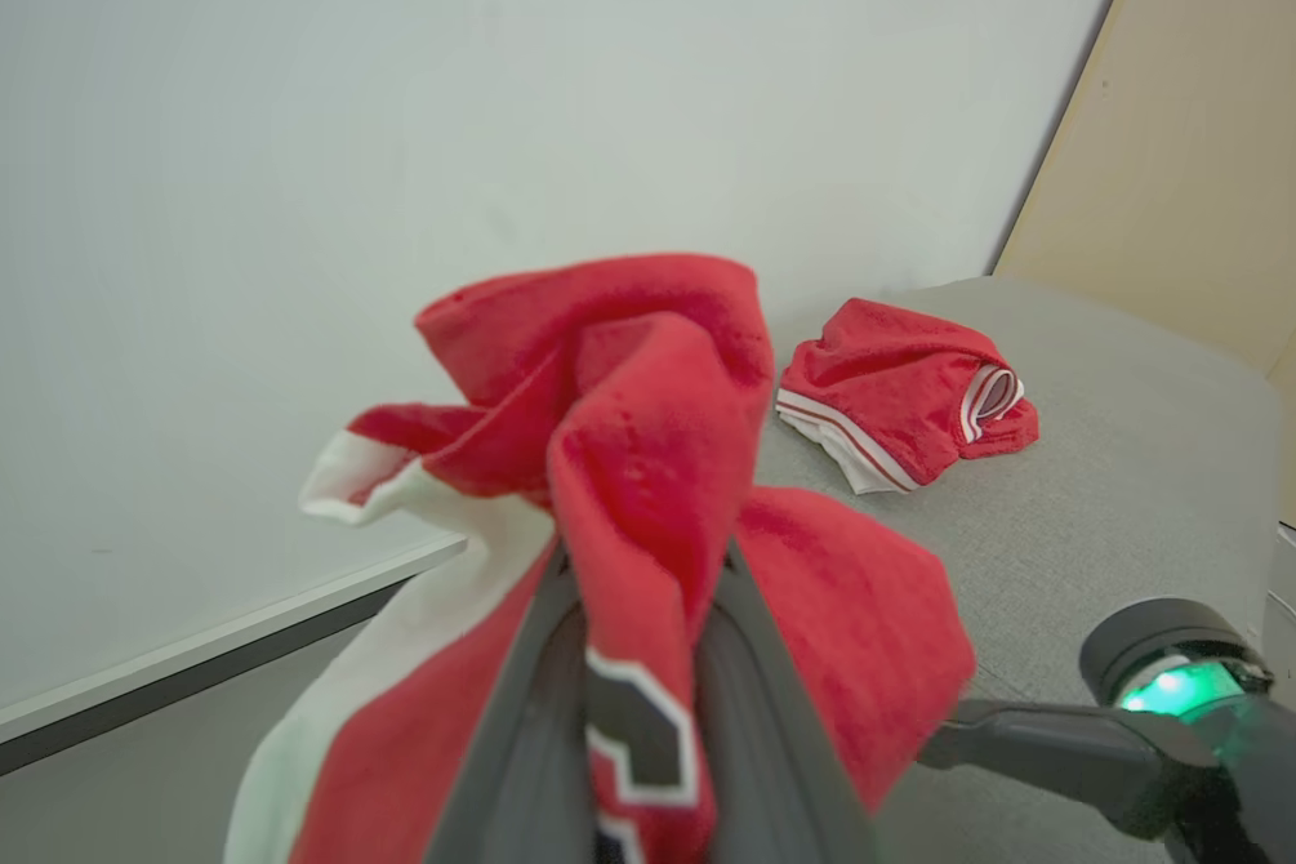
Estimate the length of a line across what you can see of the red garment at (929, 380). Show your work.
Actual size ≈ 13.6 cm
Edges: (842, 468), (977, 333)
Size in the image = sqrt((977 - 842)^2 + (468 - 333)^2) = 191 px
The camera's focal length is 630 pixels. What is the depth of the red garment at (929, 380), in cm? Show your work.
Depth = focal length * actual size / size in the image = 630 * 13.6 / 191 = 44.9 cm
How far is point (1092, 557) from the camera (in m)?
0.42
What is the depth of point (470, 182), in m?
0.54
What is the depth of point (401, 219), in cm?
51.2
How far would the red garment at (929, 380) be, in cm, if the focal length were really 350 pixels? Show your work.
Depth = focal length * actual size / size in the image = 350 * 13.6 / 191 = 24.9 cm
